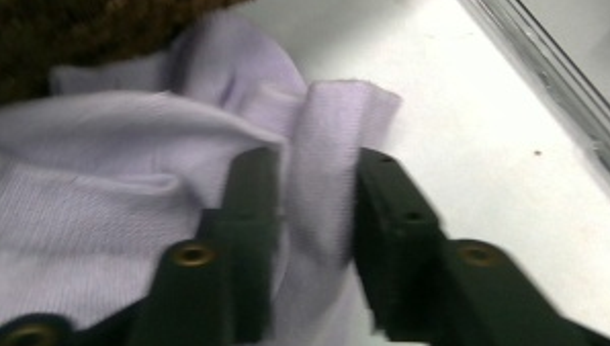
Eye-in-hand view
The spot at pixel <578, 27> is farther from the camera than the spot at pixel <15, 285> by nine centimetres.
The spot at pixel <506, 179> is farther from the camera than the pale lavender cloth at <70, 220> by six centimetres.
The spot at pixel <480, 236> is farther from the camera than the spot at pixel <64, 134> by five centimetres.
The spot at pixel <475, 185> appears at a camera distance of fourteen centimetres.
